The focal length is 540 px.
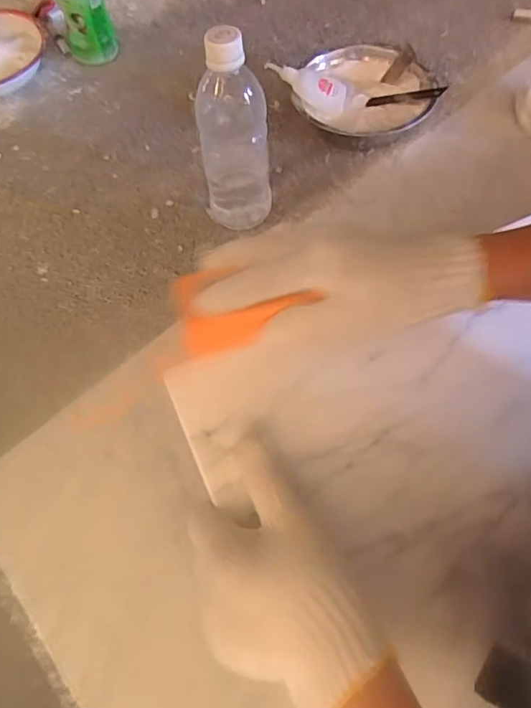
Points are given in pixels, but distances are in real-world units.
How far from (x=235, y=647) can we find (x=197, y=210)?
41.9 centimetres

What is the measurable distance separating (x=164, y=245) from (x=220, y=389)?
0.261 m

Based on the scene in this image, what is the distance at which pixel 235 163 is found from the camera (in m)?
0.502

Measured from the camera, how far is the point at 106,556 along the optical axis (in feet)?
1.375

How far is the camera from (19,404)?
0.475 m

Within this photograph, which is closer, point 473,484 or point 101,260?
point 473,484

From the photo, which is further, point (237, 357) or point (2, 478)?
point (2, 478)

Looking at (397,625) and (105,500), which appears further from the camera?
(105,500)

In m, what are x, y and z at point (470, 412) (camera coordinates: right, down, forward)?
(0.151, 0.041, 0.419)

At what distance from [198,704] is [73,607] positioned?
10.8 cm

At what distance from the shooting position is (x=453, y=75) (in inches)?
26.69

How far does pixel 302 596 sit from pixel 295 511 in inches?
1.78

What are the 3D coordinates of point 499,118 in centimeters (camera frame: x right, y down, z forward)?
(27.7, -28.1, 62.9)

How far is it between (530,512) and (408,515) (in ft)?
0.322

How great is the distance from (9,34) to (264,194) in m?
0.454

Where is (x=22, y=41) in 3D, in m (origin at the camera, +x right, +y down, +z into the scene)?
(-0.326, -0.419, 0.656)

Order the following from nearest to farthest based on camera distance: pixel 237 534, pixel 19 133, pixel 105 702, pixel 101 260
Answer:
1. pixel 237 534
2. pixel 105 702
3. pixel 101 260
4. pixel 19 133

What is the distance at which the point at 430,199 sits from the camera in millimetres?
580

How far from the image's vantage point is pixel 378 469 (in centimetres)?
39.2

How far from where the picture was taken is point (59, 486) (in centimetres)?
44.0

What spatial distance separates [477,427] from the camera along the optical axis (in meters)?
0.421

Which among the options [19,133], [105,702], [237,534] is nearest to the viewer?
[237,534]

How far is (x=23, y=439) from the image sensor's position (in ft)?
1.500
